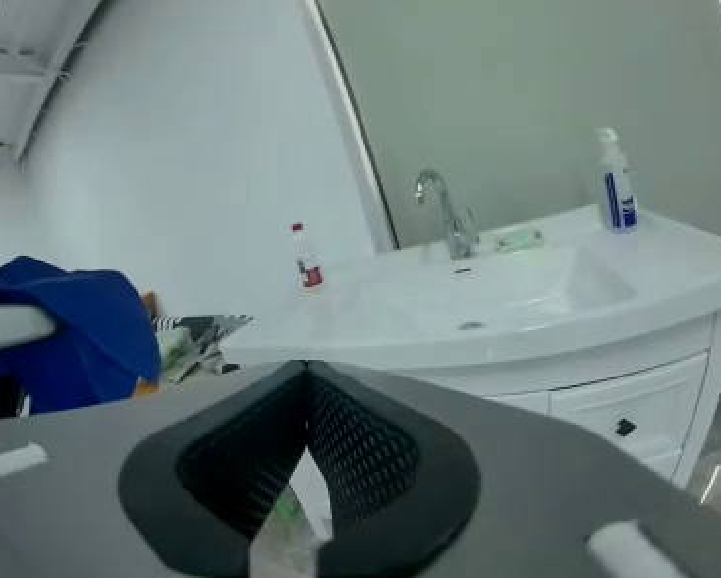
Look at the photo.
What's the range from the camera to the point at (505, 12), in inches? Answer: 26.8 in.
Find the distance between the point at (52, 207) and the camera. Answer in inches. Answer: 73.9 in.
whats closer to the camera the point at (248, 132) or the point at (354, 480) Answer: The point at (354, 480).
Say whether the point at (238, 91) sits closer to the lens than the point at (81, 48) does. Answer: Yes.
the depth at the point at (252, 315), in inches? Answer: 50.1 in.
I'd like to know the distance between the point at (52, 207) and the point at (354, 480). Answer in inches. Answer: 138.9 in.
